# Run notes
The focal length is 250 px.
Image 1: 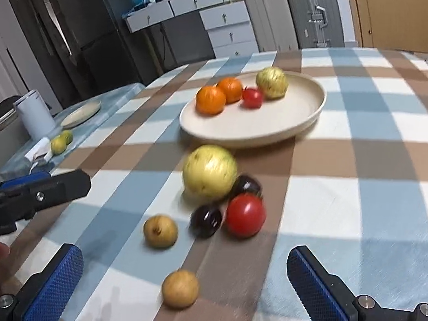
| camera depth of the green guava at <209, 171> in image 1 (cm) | 20.0 |
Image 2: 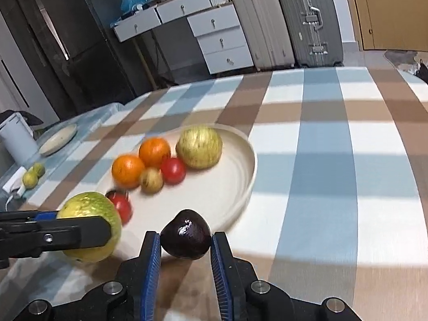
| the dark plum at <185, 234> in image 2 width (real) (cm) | 2.4 |
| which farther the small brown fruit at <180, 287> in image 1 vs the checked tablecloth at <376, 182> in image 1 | checked tablecloth |
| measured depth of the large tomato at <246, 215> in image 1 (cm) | 17.3 |
